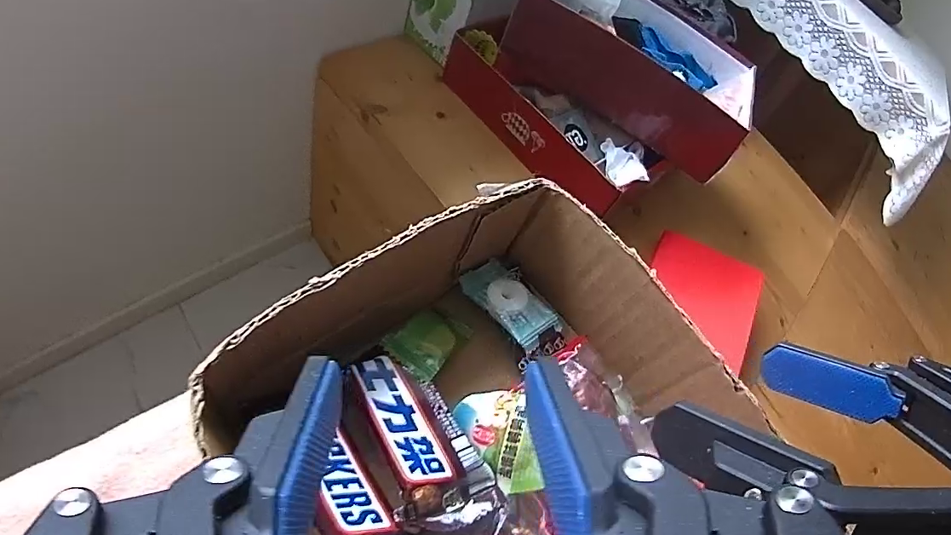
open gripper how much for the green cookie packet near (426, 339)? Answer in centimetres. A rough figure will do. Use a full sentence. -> The green cookie packet near (426, 339) is approximately 2 centimetres in width.
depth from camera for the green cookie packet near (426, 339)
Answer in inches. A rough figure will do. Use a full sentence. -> The green cookie packet near (426, 339) is at a depth of 8 inches.
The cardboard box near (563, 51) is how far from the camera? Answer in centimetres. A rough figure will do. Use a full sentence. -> The camera sees the cardboard box near (563, 51) at a depth of 58 centimetres.
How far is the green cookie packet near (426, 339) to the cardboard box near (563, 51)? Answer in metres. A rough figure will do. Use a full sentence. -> The cardboard box near (563, 51) lies at a distance from the green cookie packet near (426, 339) of about 0.48 metres.
